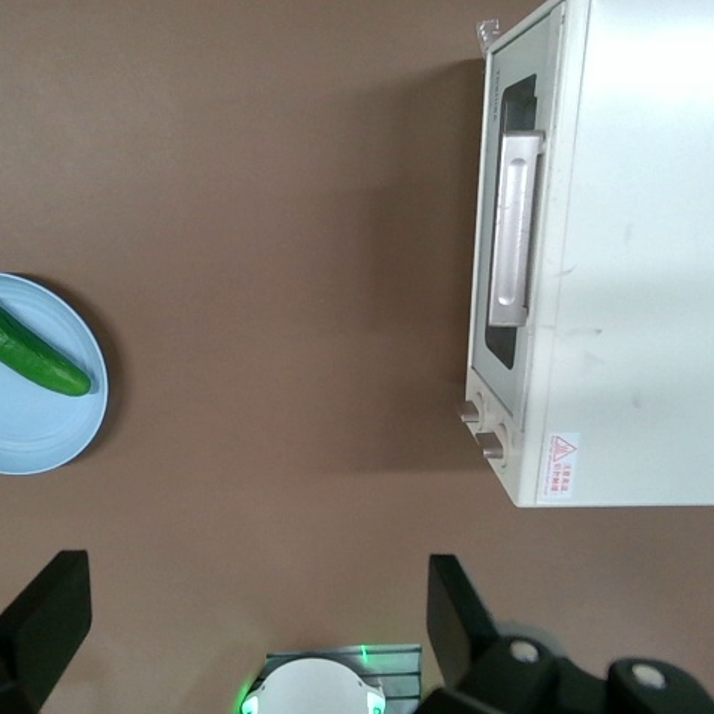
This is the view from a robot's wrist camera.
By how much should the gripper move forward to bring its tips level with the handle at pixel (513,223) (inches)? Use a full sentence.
The along-axis distance from the fingertips to the handle at pixel (513,223) works out to 10.1 inches.
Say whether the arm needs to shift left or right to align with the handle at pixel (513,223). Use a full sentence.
Aligning the TCP with the handle at pixel (513,223) requires a shift to the right.
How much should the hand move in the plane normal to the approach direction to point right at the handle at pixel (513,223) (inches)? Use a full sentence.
To line the gripper up with the handle at pixel (513,223) in its own frame, it should move 6.0 inches to the right and 4.5 inches up.
